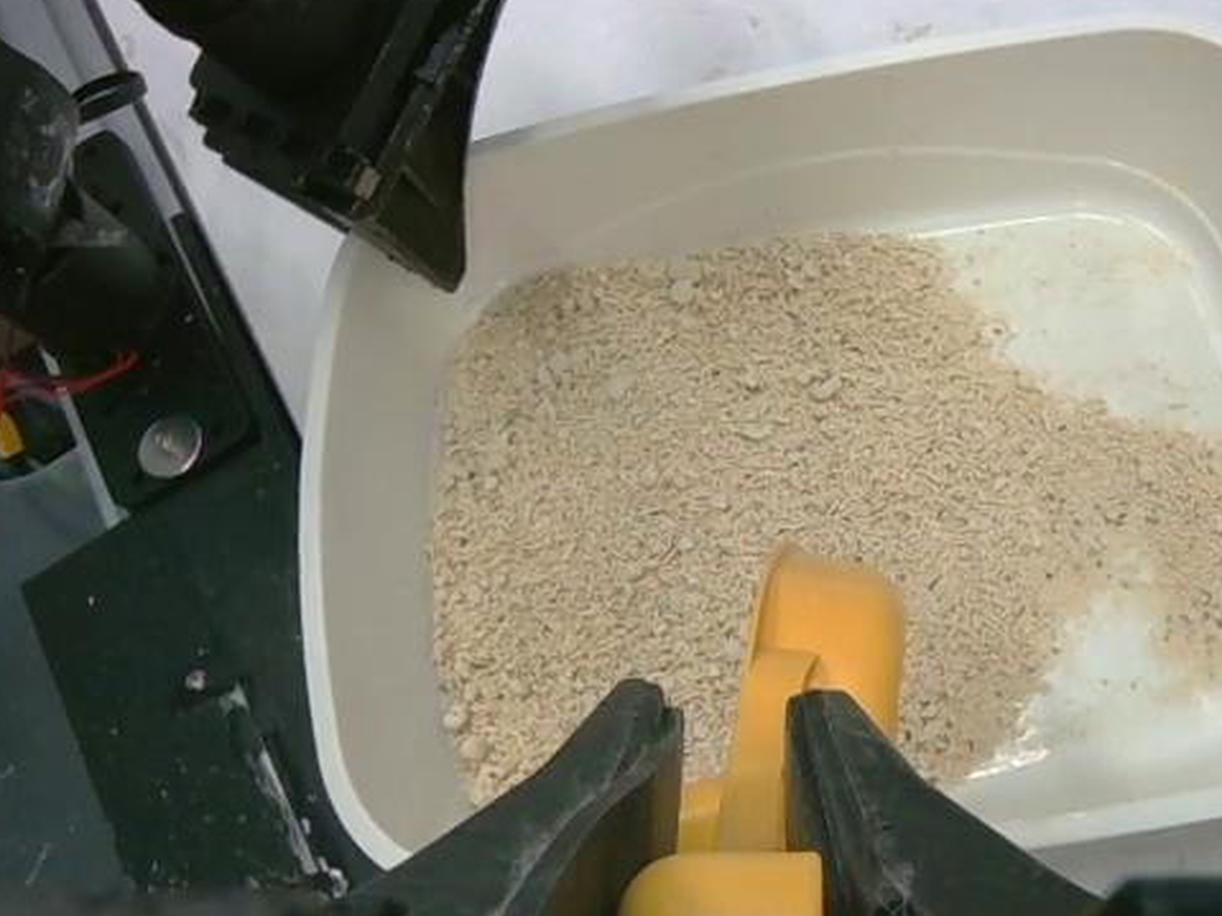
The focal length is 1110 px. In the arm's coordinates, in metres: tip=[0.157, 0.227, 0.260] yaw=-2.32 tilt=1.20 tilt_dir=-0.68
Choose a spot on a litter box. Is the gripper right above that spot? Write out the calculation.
Litter box: pixel (1108, 154)
Where the gripper would land: (761, 743)
Offset right in the image ≈ 0.104 m
Offset up in the image ≈ 0.262 m
Image right, in the arm's axes = (cos(yaw), sin(yaw)) = (cos(-2.32), sin(-2.32)) = (-0.681, -0.732)
Image up, in the arm's axes = (-sin(yaw), cos(yaw)) = (0.732, -0.681)
Move = offset right · image right + offset up · image up = 0.104 · (-0.681, -0.732) + 0.262 · (0.732, -0.681) = (0.121, -0.255) m
Target = tip + move = (0.157, 0.227) + (0.121, -0.255) = (0.278, -0.028) m
Distance to move = √(0.121² + (-0.255)²) = 0.282 m
Lined up (within 0.02 m)? 0.282 ≥ 0.02, so no
